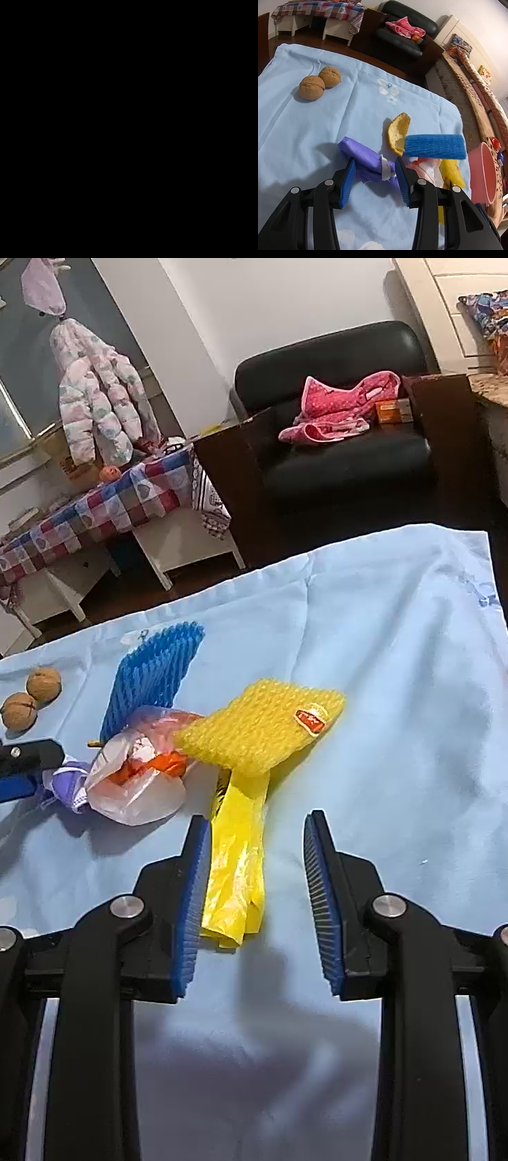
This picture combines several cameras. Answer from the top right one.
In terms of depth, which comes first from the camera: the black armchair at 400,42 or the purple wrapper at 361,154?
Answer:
The purple wrapper.
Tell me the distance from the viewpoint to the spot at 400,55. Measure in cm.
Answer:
111 centimetres.
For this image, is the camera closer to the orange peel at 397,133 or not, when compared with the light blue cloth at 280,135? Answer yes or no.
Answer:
No.
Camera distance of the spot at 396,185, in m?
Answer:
0.13 metres.
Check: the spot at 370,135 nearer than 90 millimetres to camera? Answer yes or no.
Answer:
No.
